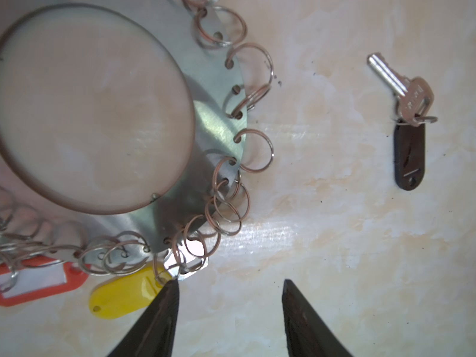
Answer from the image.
Suppose a camera move to centre the small silver key located at (413, 92) is too small. Which side of centre will the small silver key located at (413, 92) still be on, left or right?
right

To make the yellow tag located at (126, 294)'s bounding box enclose the small silver key located at (413, 92) as well, do you extend it on the left or right side?
right

